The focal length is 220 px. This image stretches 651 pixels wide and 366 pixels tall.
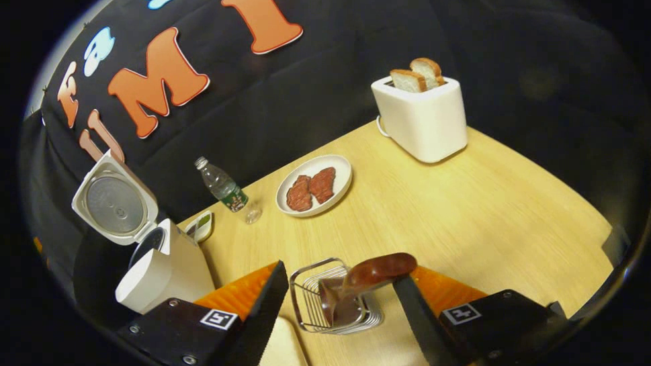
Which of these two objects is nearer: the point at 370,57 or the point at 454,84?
the point at 454,84

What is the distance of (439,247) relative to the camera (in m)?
0.27

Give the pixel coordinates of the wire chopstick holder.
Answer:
(312,299)

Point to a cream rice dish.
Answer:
(282, 342)

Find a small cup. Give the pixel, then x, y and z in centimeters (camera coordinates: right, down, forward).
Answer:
[201,225], at (-42.7, 17.2, 64.6)

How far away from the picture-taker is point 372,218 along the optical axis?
0.38m

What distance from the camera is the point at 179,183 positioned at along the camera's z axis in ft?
2.33

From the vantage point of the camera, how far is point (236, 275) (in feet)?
1.36

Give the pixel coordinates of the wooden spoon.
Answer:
(373, 275)

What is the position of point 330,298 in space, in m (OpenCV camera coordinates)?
(0.004, 0.140, 0.200)

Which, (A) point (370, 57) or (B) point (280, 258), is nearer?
(B) point (280, 258)

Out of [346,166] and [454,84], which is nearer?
[454,84]

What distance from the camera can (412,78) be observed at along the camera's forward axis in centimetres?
31.5

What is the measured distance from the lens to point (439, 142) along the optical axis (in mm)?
353

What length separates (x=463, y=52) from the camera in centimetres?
48.0

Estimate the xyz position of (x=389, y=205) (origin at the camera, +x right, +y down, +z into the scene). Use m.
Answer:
(0.116, 0.047, 0.379)

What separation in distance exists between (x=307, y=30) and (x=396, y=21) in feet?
0.97

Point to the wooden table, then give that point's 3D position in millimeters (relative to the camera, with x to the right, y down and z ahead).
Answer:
(473, 211), at (231, 56, 277)

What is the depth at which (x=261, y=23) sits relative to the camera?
0.43m

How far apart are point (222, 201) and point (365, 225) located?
34.9 cm

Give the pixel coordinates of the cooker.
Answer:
(161, 265)

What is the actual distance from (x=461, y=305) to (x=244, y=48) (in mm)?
717

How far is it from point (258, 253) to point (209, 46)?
0.66m
